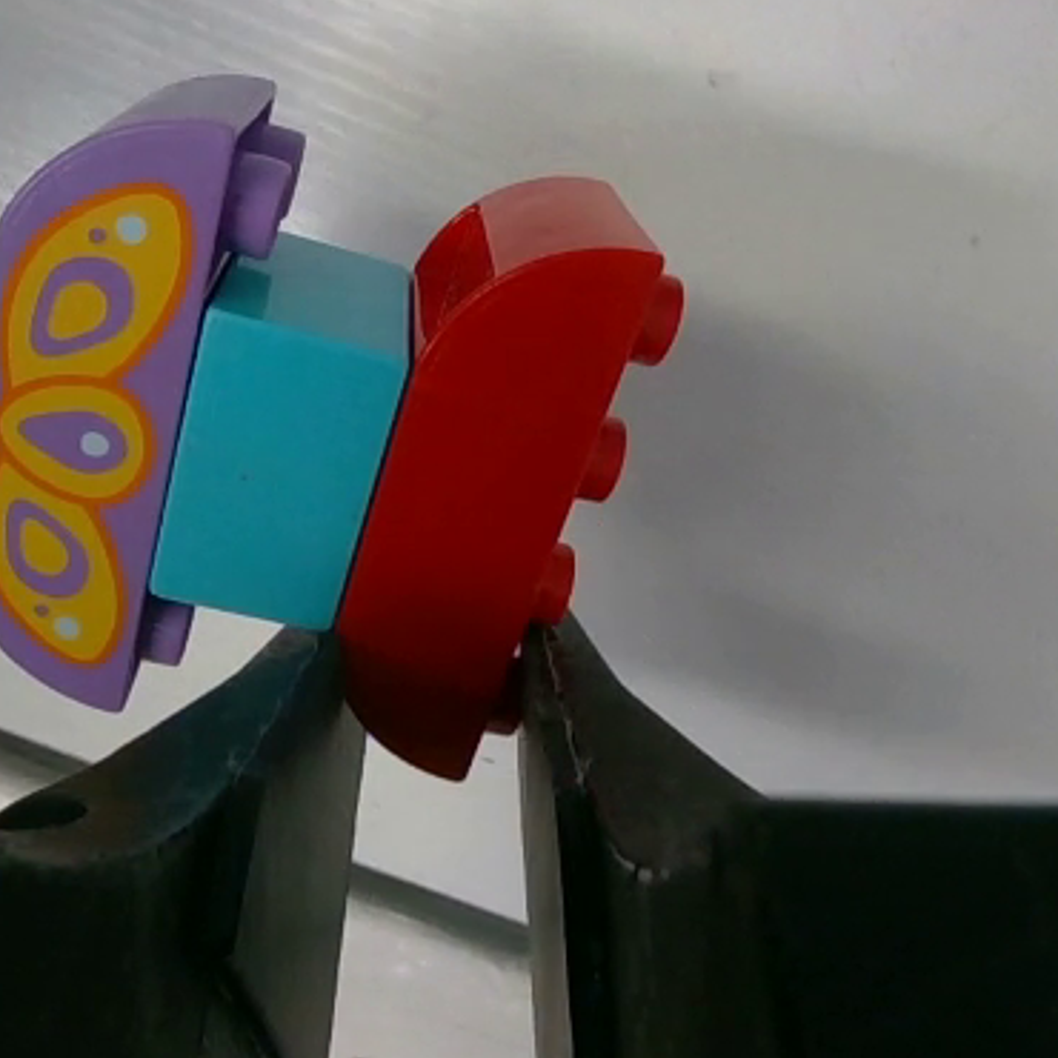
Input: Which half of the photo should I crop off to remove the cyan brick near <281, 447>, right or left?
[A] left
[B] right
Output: A
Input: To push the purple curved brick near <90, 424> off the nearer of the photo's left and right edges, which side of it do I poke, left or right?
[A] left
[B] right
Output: B
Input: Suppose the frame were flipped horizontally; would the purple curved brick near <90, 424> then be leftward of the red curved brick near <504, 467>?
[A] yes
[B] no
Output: B
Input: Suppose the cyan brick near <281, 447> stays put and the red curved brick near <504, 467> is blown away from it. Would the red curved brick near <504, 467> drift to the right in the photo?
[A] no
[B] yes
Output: B
